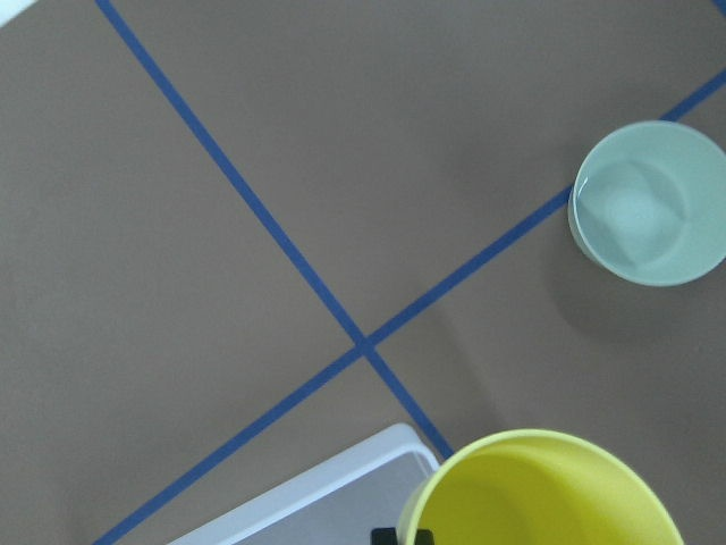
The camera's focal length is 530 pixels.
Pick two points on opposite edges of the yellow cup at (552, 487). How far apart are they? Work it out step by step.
Actual size ≈ 7.8 cm
Edges: (420, 487), (647, 487)
Apparent size = 647 − 420 = 227 px
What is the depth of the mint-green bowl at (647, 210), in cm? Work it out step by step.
Actual size ≈ 11.7 cm
Edges: (647, 122), (647, 284)
Apparent size = 284 − 122 = 162 px
Depth = focal length × actual size / apparent size = 530 × 11.7 / 162 = 38.3 cm
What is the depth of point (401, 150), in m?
0.422
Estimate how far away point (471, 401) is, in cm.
40.9
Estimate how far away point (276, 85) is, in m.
0.429
